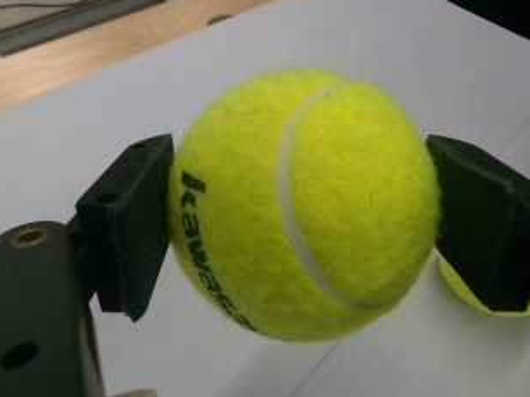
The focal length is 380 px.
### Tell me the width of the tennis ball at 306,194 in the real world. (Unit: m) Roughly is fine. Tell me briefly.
The breadth of the tennis ball at 306,194 is about 0.07 metres.

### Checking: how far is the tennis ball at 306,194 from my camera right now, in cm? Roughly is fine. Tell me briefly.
In this image, the depth of the tennis ball at 306,194 is roughly 7 centimetres.

